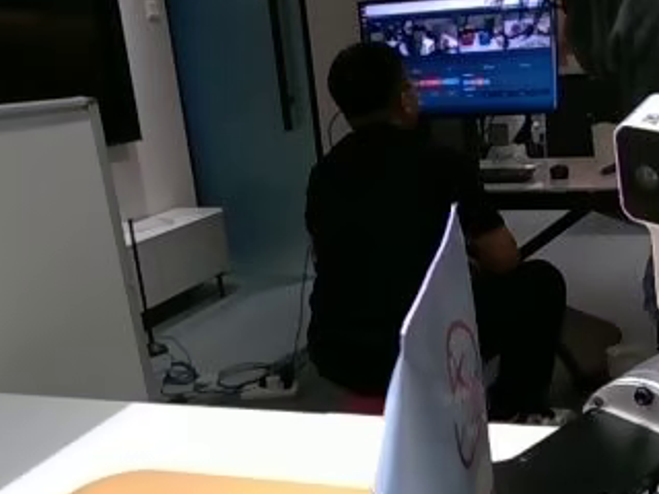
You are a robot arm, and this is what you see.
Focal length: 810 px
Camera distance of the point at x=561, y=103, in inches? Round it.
99 inches
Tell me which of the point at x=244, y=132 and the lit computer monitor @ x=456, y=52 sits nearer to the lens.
the lit computer monitor @ x=456, y=52
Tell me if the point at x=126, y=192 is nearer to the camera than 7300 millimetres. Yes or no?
yes
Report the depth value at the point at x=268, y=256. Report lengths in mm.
4151 millimetres
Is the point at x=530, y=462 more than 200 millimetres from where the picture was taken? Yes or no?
yes
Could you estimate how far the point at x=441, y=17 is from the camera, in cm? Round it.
239 centimetres
